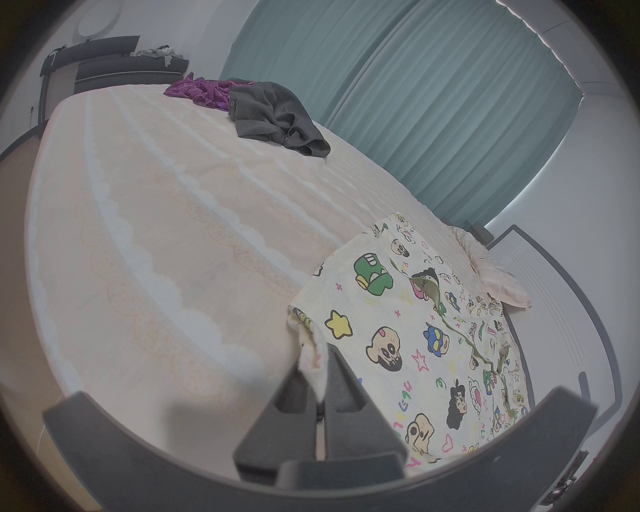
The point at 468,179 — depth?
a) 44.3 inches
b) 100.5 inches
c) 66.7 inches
a) 44.3 inches

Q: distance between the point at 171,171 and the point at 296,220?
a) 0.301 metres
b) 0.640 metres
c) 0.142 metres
c) 0.142 metres

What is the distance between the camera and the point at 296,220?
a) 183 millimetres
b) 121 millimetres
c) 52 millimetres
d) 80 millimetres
a) 183 millimetres

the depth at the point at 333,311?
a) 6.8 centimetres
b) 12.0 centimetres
b) 12.0 centimetres

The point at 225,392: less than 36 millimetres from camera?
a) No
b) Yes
a) No

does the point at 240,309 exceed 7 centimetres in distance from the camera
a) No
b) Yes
b) Yes

